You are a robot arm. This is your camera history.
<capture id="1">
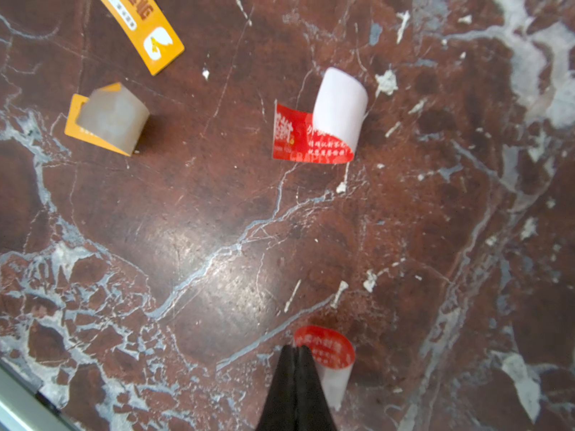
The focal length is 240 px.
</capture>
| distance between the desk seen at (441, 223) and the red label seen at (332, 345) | 6.8 centimetres. |
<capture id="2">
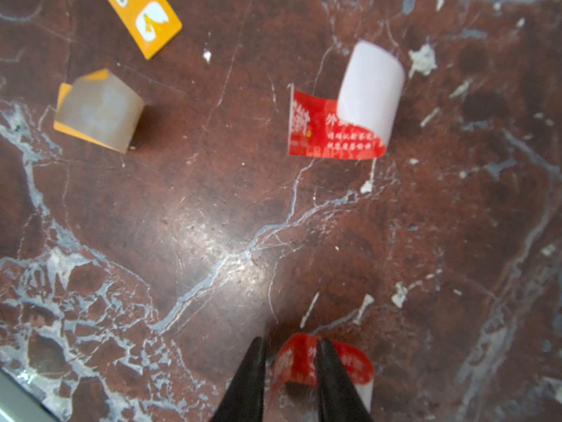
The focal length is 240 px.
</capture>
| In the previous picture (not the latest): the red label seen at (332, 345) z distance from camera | 10.5 centimetres. |
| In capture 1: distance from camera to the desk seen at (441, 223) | 10.2 centimetres. |
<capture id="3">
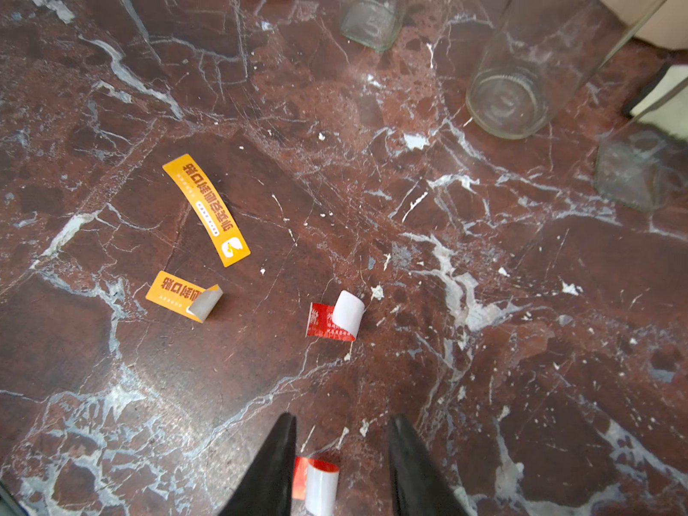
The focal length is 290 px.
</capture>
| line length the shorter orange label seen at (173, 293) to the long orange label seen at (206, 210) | 5.9 centimetres. |
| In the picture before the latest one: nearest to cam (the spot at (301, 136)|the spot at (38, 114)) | The spot at (301, 136). |
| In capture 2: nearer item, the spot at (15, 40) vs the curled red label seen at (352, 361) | The curled red label seen at (352, 361). |
